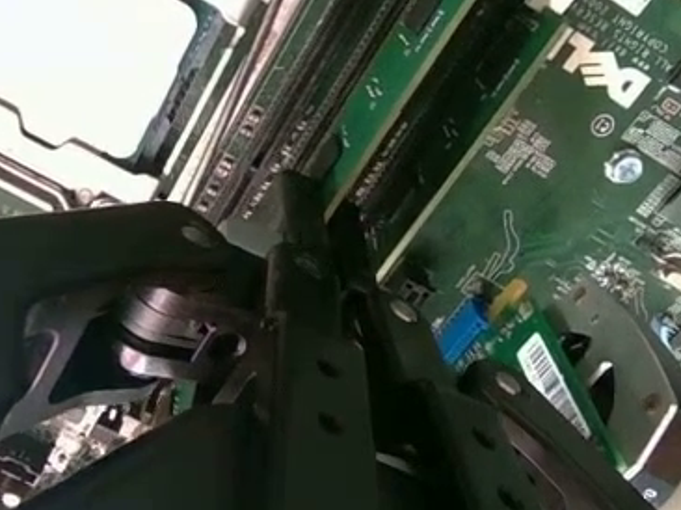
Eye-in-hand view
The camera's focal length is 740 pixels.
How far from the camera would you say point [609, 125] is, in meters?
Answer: About 0.173 m.
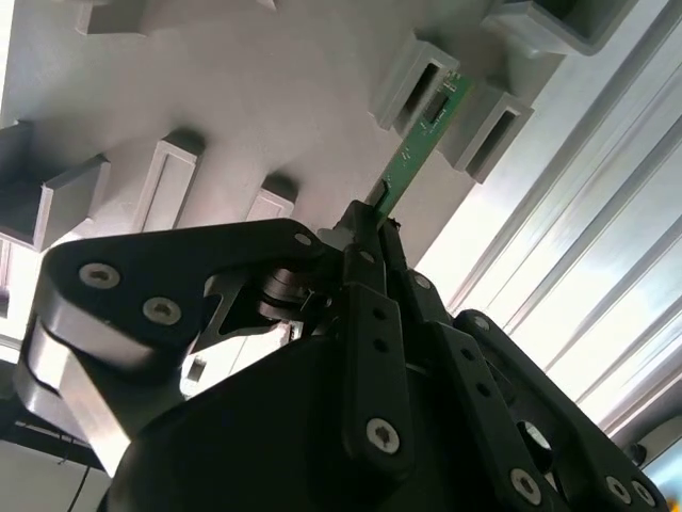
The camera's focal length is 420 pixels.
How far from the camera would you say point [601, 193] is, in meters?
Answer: About 0.210 m.
